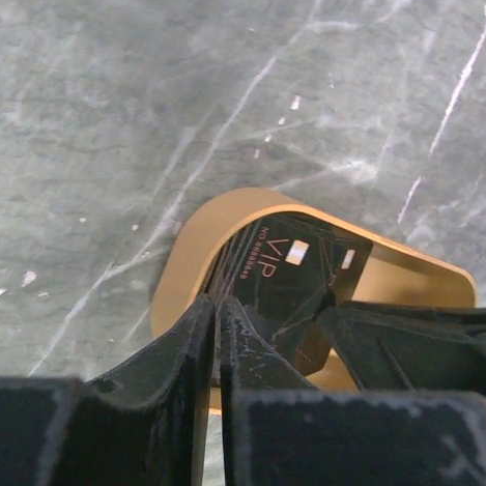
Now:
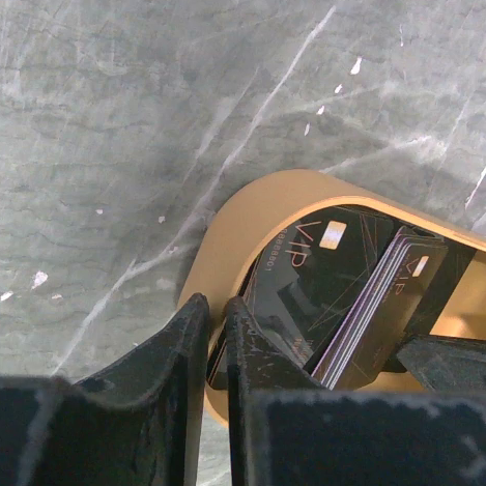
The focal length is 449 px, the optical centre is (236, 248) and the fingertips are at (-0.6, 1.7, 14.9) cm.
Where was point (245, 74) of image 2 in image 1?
[203, 107]
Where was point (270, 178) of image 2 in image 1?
[230, 194]
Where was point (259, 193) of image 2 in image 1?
[220, 205]
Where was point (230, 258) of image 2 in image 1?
[196, 262]
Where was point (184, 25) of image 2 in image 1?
[154, 69]
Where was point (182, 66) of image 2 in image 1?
[152, 101]
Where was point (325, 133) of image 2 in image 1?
[272, 157]
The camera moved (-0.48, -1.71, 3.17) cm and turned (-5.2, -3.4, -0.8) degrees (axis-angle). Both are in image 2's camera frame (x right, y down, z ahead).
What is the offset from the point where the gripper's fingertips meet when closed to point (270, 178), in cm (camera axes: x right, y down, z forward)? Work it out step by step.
Same point in image 1: (230, 194)
Lens distortion: small
Corrected for the turn = (230, 194) rotated by (5.2, 3.4, 0.8) degrees = (258, 152)
Parallax in y = 152 - 178 = -26 px
Pixels from centre = 152 - 248 = -96 px
Depth = (focal length * move down - pixels from centre * move ahead) / parallax = (449 * (-1.71) - (-96) * 3.17) / (-26) = (-767.79 - (-304.32)) / (-26) = -463.47 / (-26) = 17.8 cm
Right of the camera = (x - centre x) * depth / focal length = (270 - 236) * 17.8 / 449 = 1.3 cm
Down from the camera = (y - centre y) * depth / focal length = (178 - 248) * 17.8 / 449 = -2.8 cm
From the fingertips = (right, down, depth) - fingertips = (1.3, -2.8, 17.8) - (-0.6, 1.7, 14.9) = (1.9, -4.5, 2.9) cm
Between the fingers? no
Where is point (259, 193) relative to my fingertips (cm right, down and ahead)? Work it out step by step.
Same point in image 1: (220, 205)
Lens distortion: small
Corrected for the turn = (220, 205) rotated by (5.2, 3.4, 0.8) degrees = (248, 163)
Parallax in y = 163 - 193 = -30 px
Pixels from centre = 163 - 248 = -85 px
Depth = (focal length * move down - pixels from centre * move ahead) / parallax = (449 * (-1.71) - (-85) * 3.17) / (-30) = (-767.79 - (-269.45)) / (-30) = -498.34 / (-30) = 16.6 cm
Right of the camera = (x - centre x) * depth / focal length = (259 - 236) * 16.6 / 449 = 0.9 cm
Down from the camera = (y - centre y) * depth / focal length = (193 - 248) * 16.6 / 449 = -2.0 cm
From the fingertips = (right, down, depth) - fingertips = (0.9, -2.0, 16.6) - (-0.6, 1.7, 14.9) = (1.5, -3.7, 1.7) cm
Between the fingers? no
